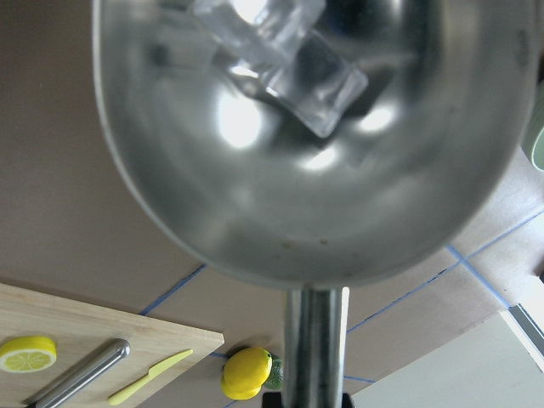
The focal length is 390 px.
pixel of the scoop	x=306, y=186
